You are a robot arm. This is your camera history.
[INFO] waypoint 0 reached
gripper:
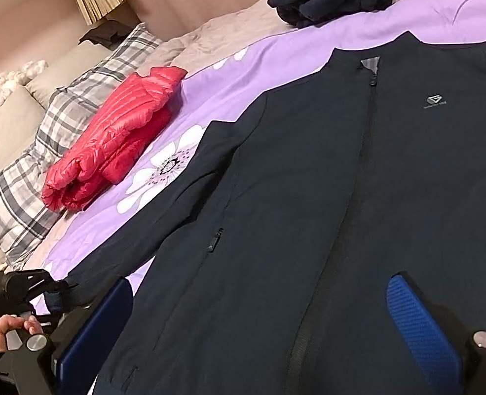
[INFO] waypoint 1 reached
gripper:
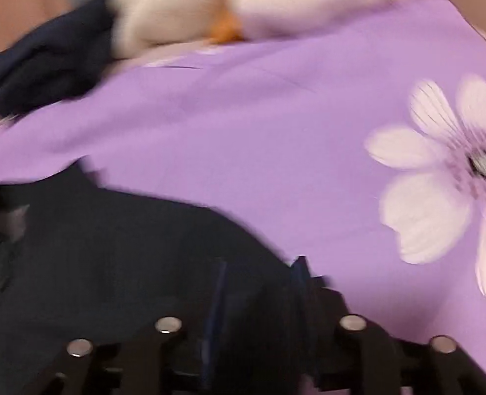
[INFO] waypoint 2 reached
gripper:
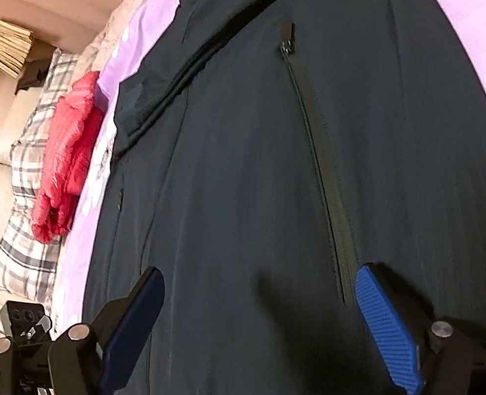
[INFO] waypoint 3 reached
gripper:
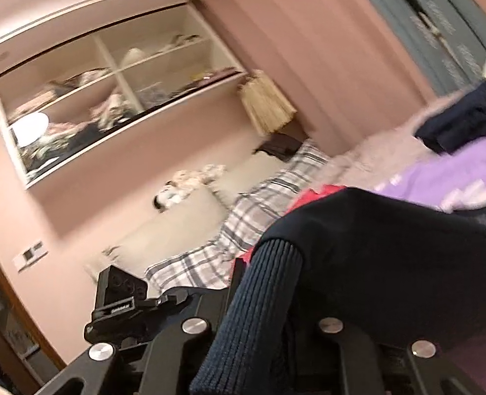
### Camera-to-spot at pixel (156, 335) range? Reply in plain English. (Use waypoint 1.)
I'd estimate 7.3 centimetres.

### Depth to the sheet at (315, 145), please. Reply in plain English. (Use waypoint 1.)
Its depth is about 28.4 centimetres.

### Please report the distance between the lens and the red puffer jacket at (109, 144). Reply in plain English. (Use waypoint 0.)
Roughly 76.3 centimetres from the viewpoint.

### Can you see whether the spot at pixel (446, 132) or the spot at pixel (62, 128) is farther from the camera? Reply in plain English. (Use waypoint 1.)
The spot at pixel (62, 128) is more distant.

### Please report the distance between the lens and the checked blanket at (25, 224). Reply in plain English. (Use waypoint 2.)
The camera is 98.4 centimetres from the checked blanket at (25, 224).

